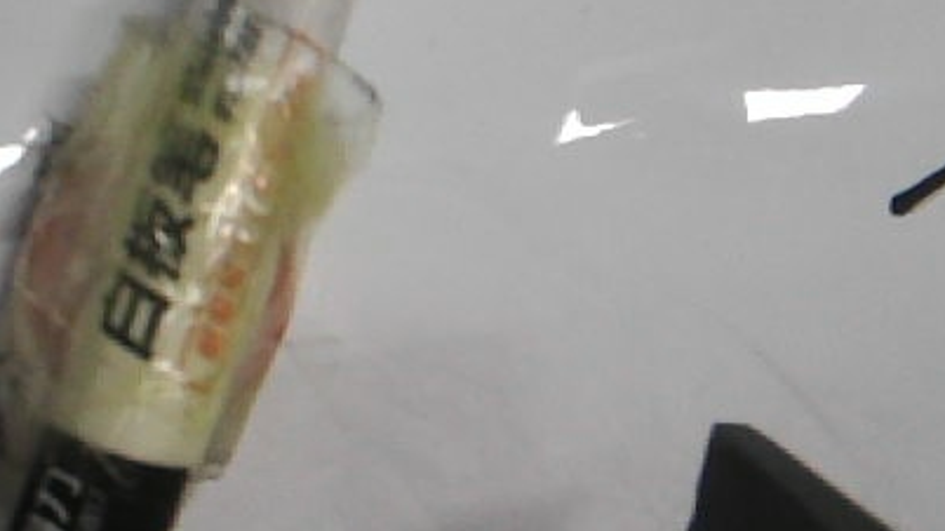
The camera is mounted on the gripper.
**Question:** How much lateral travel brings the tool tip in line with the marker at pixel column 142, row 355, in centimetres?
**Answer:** left by 1.7

